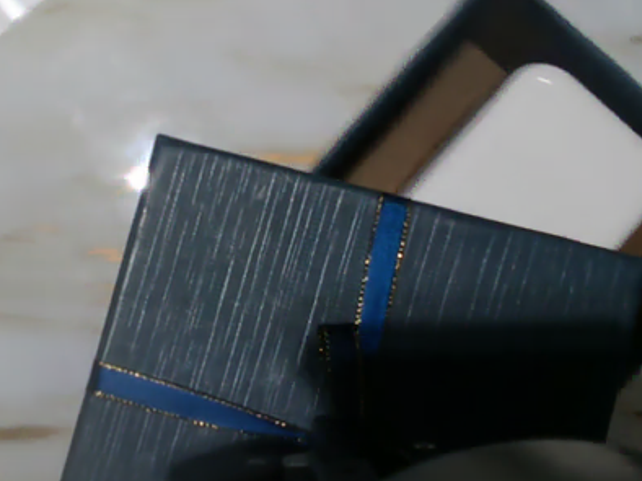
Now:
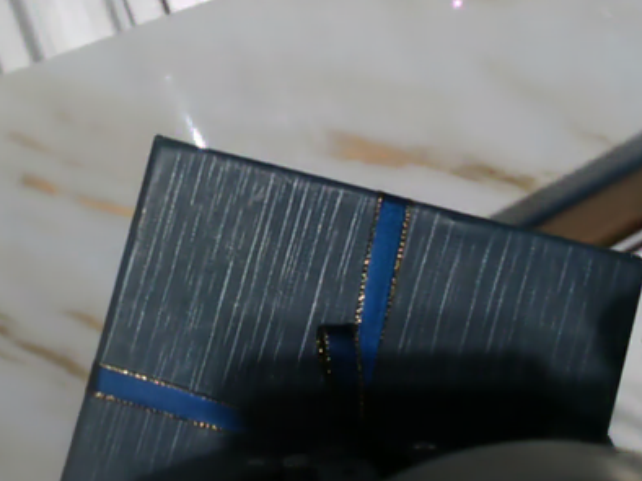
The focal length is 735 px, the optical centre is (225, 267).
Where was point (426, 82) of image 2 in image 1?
[185, 90]
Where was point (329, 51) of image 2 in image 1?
[82, 91]
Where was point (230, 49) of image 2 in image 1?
out of view
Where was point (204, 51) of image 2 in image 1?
out of view
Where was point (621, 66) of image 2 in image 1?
[368, 10]
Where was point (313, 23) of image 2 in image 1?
[57, 69]
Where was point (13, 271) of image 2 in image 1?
out of view
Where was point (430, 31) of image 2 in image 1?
[173, 39]
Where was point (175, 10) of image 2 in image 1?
out of view
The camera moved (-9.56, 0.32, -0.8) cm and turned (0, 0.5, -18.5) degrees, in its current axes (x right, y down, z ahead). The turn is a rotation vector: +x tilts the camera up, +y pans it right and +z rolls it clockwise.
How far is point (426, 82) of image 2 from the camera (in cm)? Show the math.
Same point in image 1: (185, 90)
Lens distortion: small
With the camera's turn undone = (185, 90) rotated by (0, -0.5, 18.5) degrees = (237, 85)
Disparity in x = 237 − 426 = -189 px
Pixels from centre = 237 − 225 = 12 px
Depth = (focal length × move right − pixels from centre × move ahead) ÷ disparity = (735 × (-9.56) − 12 × (-0.8)) ÷ (-189) = (-7026.6 − (-9.6)) ÷ (-189) = -7017 ÷ (-189) = 37.1 cm
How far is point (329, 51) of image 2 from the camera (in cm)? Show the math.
Same point in image 1: (82, 91)
Lens distortion: small
With the camera's turn undone = (82, 91) rotated by (0, -0.5, 18.5) degrees = (139, 53)
Disparity in x = 139 − 329 = -190 px
Pixels from centre = 139 − 225 = -86 px
Depth = (focal length × move right − pixels from centre × move ahead) ÷ disparity = (735 × (-9.56) − (-86) × (-0.8)) ÷ (-190) = (-7026.6 − 68.8) ÷ (-190) = -7095.4 ÷ (-190) = 37.3 cm
